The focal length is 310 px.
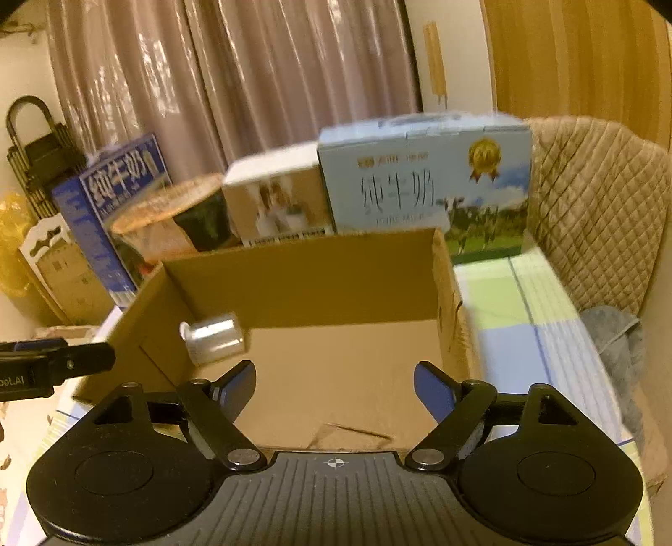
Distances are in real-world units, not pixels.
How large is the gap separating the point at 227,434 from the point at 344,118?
4.295 ft

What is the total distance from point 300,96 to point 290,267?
3.624ft

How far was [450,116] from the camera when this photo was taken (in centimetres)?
35.6

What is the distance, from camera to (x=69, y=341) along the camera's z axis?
3.135 ft

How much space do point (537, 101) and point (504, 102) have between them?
0.218 feet

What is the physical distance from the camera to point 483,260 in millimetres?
425

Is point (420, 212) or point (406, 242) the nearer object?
point (406, 242)

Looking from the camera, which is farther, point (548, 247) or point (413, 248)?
point (548, 247)

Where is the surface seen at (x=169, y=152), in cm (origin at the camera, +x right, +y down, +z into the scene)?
(-81.9, -67.8, 127.5)

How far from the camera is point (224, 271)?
0.347 meters

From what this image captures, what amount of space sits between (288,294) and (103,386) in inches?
9.10

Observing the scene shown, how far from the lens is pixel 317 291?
35.1cm

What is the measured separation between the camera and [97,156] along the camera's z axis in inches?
15.48

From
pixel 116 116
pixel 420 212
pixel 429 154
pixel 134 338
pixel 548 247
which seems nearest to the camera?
pixel 134 338

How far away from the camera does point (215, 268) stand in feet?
1.131

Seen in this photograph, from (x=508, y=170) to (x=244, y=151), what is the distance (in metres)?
1.186

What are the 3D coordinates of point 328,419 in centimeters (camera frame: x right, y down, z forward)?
(-0.8, 12.9, 29.6)

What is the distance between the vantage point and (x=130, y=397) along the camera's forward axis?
0.071 m

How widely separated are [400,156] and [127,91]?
1.544 meters

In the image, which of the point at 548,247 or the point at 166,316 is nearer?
the point at 166,316

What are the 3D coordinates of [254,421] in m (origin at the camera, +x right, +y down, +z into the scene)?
(-0.087, 0.139, 0.307)

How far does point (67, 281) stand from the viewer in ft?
2.976

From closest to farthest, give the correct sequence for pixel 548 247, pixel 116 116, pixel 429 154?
pixel 429 154, pixel 548 247, pixel 116 116
